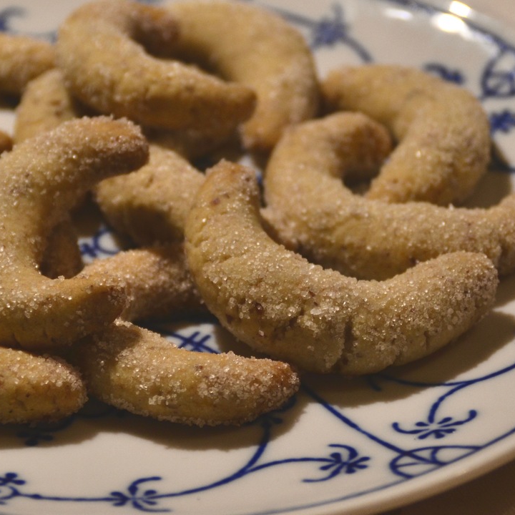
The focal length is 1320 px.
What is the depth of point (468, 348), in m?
0.260
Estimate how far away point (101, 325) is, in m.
0.243
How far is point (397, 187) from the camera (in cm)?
28.9
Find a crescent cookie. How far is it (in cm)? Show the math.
Pixel: (317, 293)
Endpoints: (186, 249), (466, 329)
Span in pixels = sqrt((466 - 186)^2 + (329 - 249)^2) = 291 px
Physical span: about 5.5 cm
Distance from the camera = focal length * physical span / span in pixels = 1320 * 5.5 / 291 = 24.9 cm
